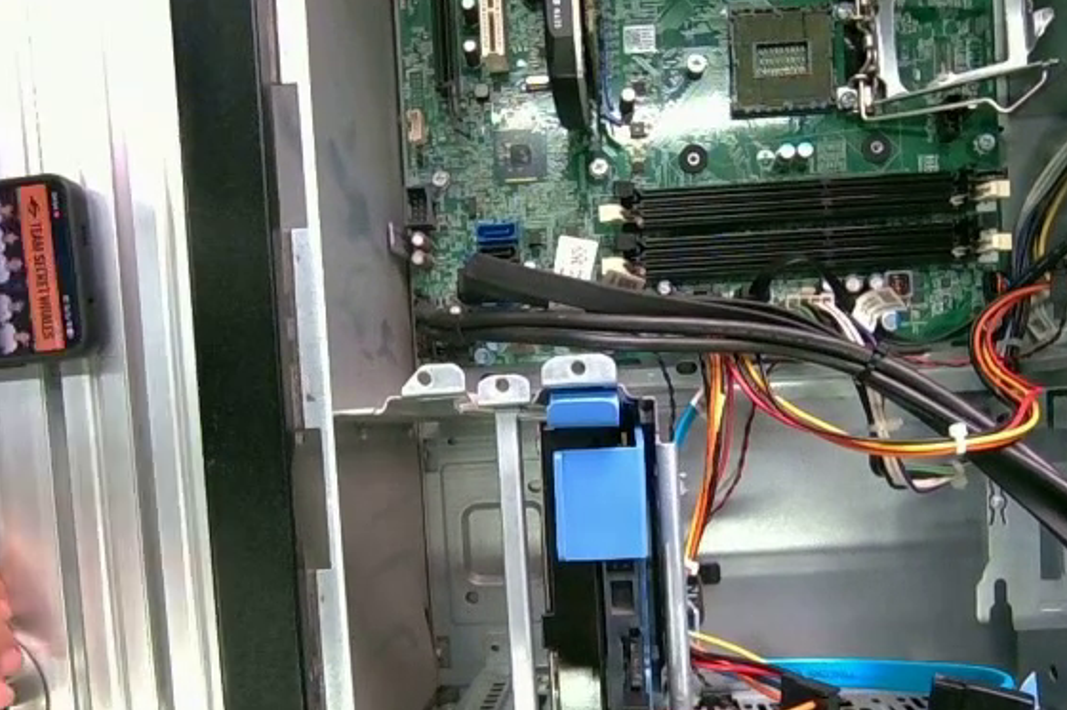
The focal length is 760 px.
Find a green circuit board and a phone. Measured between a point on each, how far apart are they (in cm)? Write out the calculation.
Green circuit board: at (462, 138), depth ≈ 31.3 cm
Phone: at (39, 214), depth ≈ 32.5 cm
Gap across the image ≈ 18.9 cm
Depth gap = 32.5 - 31.3 = 1.2 cm
Distance = sqrt(gap across the image^2 + depth gap^2) = sqrt(18.9^2 + 1.2^2) = 18.9 cm
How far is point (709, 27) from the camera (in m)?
0.308
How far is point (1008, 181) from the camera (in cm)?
28.8
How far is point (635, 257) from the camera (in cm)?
30.3
